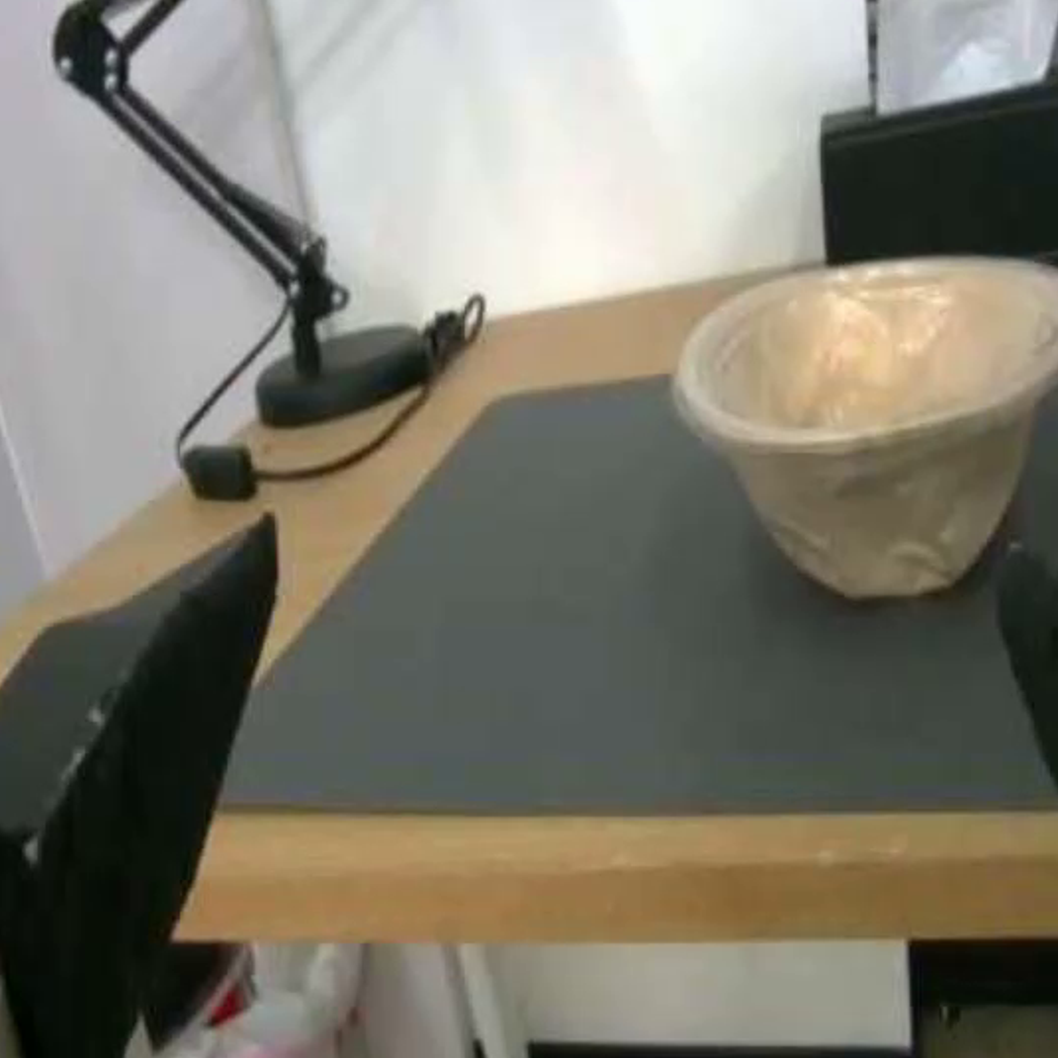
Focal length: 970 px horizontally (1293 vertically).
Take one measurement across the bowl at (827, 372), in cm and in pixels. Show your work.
Actual span ≈ 13.5 cm
Edges: (709, 315), (1020, 466)
Span in pixels = √((1020 - 709)² + (466 - 315)²) = 346 px
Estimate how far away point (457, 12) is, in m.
0.855
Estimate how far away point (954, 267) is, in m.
0.439
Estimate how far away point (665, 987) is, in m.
1.179
